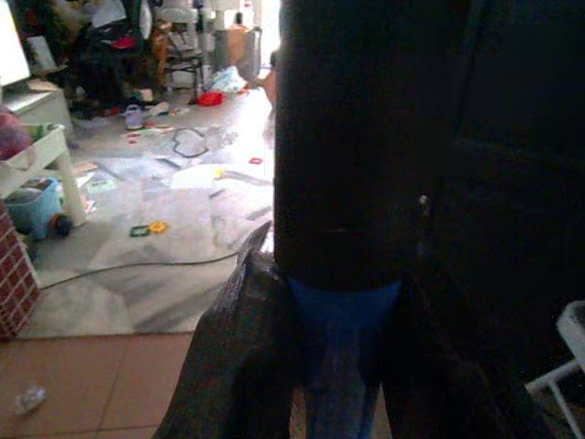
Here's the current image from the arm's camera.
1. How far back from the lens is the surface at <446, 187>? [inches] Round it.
34 inches
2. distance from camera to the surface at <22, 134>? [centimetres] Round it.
117 centimetres
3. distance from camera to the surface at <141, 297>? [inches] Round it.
47 inches
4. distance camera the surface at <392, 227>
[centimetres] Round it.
6 centimetres
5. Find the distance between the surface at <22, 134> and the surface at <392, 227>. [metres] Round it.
1.42 metres
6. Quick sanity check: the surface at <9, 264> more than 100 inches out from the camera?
no
